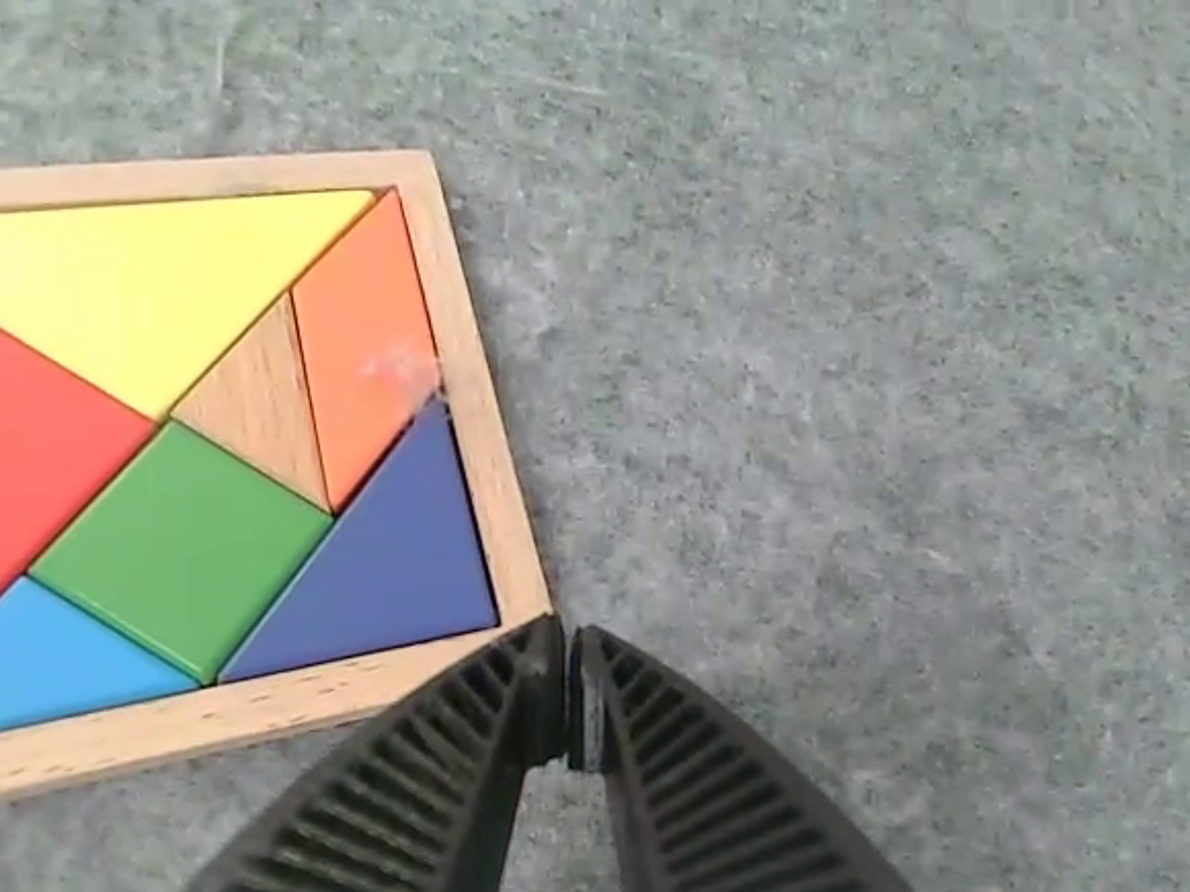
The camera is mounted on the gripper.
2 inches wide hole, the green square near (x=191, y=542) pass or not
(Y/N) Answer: Y.
